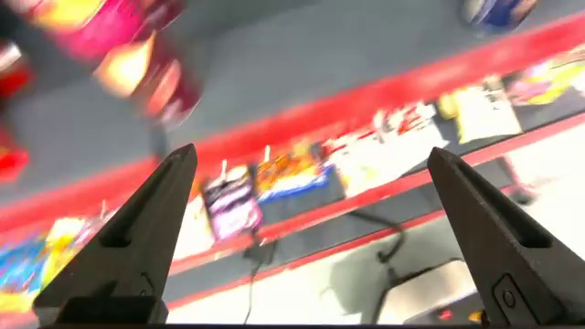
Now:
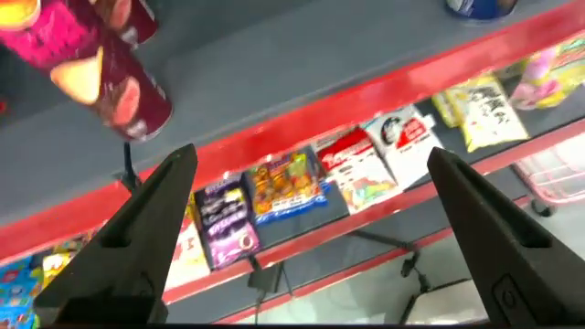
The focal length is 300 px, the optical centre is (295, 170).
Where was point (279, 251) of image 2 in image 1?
[277, 227]
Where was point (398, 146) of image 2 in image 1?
[398, 133]
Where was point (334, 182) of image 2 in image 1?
[333, 165]
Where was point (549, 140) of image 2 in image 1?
[538, 135]
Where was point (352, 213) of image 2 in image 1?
[348, 196]
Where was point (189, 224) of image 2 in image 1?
[196, 196]
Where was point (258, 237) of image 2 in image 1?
[259, 213]
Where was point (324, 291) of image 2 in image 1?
[315, 265]
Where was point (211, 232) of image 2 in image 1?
[215, 206]
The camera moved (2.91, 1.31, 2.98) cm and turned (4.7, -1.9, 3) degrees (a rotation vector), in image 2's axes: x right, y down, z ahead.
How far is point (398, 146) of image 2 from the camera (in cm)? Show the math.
Same point in image 1: (398, 133)
Lens distortion: small
Corrected for the turn = (398, 133) rotated by (-4.7, 1.9, -3) degrees = (407, 152)
Shift in x = 407 - 398 = 9 px, too small to triangulate
Depth ≈ 67.8 cm
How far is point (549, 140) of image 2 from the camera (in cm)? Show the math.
Same point in image 1: (538, 135)
Lens distortion: small
Corrected for the turn = (538, 135) rotated by (-4.7, 1.9, -3) degrees = (551, 146)
Shift in y = 146 - 140 = 6 px, too small to triangulate
Depth ≈ 69.4 cm
